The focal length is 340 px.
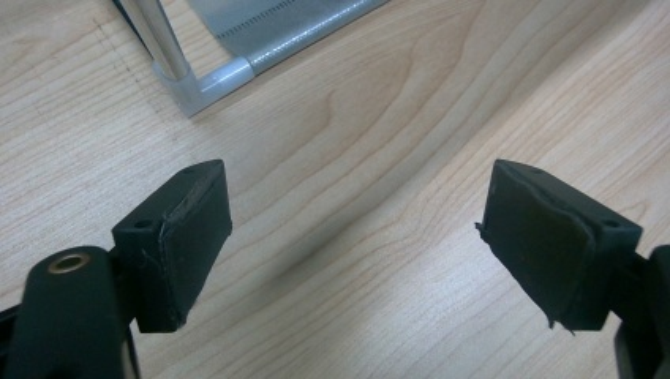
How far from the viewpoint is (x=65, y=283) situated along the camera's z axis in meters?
0.062

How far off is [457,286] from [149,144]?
0.146 metres

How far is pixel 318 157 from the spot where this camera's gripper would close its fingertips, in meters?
0.050

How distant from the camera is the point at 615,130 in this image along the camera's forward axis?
0.178 meters

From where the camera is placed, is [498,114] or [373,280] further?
[498,114]

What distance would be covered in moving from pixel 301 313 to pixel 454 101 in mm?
123

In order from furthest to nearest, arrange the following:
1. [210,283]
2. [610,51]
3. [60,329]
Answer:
1. [610,51]
2. [210,283]
3. [60,329]

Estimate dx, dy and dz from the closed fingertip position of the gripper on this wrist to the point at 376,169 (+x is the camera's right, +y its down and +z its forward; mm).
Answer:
(14, -4, 49)

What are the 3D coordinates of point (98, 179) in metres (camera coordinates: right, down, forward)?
(-0.098, -0.004, 0.141)

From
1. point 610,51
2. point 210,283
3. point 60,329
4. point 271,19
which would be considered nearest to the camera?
point 60,329

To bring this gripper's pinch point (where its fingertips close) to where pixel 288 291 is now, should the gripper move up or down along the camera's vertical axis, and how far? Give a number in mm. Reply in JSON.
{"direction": "down", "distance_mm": 46}

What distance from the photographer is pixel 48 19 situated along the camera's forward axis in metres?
0.156

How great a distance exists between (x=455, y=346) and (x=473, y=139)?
9.4 cm

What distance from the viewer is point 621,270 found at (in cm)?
6.8

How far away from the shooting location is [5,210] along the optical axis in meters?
0.134

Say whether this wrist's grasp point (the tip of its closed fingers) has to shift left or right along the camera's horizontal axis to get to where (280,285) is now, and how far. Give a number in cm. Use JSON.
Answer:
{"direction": "left", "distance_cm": 2.7}

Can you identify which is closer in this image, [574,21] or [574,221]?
[574,221]

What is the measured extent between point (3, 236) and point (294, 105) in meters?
0.126

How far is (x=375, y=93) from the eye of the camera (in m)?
0.166

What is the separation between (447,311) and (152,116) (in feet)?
0.502

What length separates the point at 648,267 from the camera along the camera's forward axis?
0.065 m

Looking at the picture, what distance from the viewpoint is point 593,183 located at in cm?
16.8

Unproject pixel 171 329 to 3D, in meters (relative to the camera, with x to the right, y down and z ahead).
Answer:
(-0.035, 0.030, 0.074)

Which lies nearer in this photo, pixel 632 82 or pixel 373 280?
pixel 373 280

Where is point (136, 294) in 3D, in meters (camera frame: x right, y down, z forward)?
(-0.041, 0.022, 0.070)

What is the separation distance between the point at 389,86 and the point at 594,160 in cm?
11.0

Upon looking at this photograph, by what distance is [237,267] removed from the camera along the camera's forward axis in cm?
13.8
